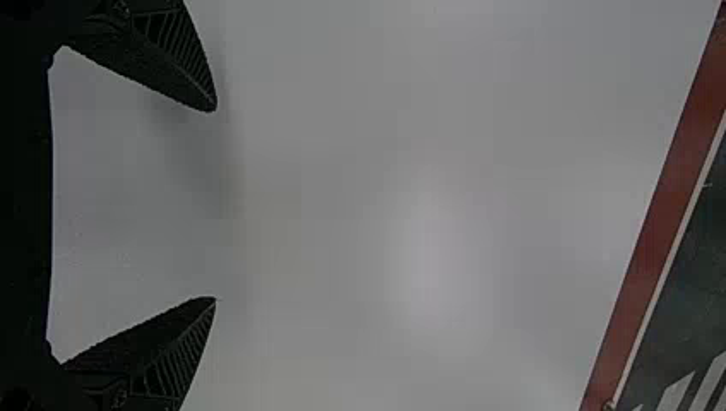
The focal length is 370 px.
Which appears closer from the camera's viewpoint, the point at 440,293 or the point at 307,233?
the point at 307,233

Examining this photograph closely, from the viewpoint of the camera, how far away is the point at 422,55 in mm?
233

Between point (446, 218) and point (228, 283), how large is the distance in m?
0.165

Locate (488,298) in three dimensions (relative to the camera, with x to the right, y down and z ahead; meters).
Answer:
(0.119, 0.090, 0.351)

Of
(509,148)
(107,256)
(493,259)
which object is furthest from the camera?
(493,259)

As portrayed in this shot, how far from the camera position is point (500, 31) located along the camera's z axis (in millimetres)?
254

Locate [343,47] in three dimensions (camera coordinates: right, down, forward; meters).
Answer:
(-0.011, -0.088, 0.208)

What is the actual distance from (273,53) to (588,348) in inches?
20.91

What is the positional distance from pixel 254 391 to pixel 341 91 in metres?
0.214

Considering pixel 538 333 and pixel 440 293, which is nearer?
pixel 440 293

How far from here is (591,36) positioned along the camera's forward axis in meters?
0.295

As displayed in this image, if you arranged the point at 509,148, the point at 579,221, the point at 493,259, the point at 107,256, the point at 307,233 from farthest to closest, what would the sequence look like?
the point at 579,221
the point at 493,259
the point at 509,148
the point at 307,233
the point at 107,256

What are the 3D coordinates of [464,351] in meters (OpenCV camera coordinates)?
(0.100, 0.146, 0.364)

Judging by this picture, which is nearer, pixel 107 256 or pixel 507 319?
pixel 107 256

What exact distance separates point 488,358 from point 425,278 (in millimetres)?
157

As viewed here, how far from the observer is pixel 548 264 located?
37.8 centimetres

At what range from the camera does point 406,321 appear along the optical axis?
0.309 meters

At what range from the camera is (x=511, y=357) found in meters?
0.407

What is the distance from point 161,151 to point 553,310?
1.374ft

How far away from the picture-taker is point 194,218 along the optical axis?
8.00 inches

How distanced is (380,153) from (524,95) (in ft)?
0.427

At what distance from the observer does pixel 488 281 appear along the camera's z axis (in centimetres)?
34.2

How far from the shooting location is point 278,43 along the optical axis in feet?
0.630
